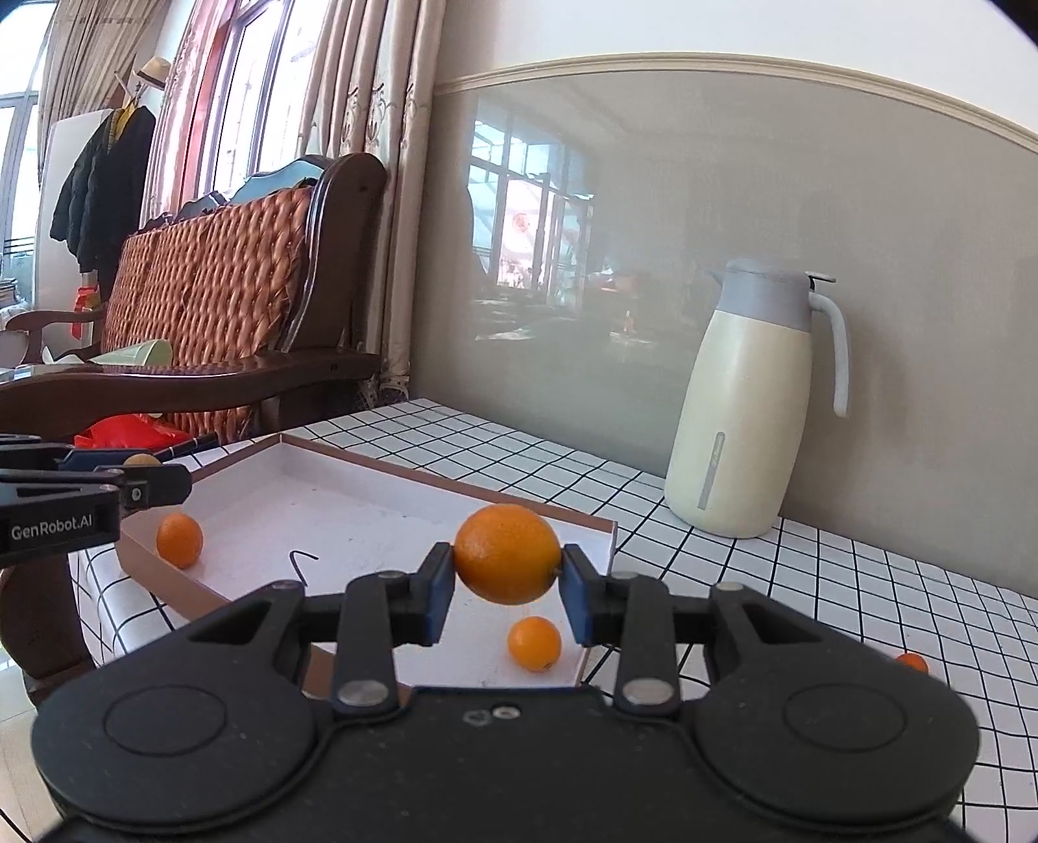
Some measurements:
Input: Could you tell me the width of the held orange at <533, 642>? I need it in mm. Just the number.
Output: 32
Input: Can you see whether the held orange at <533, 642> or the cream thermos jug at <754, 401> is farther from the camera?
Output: cream thermos jug
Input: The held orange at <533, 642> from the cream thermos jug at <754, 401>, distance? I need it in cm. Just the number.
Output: 30.2
